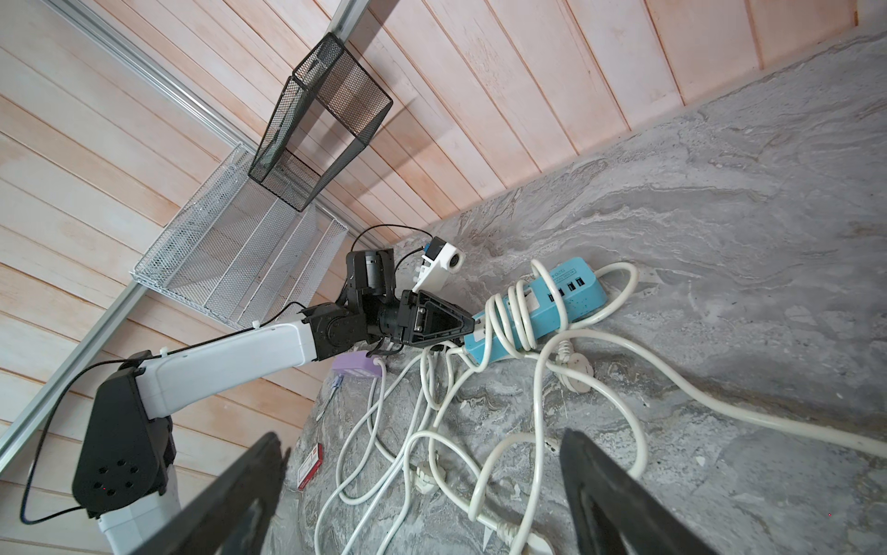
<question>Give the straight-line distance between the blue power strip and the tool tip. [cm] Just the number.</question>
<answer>28.5</answer>
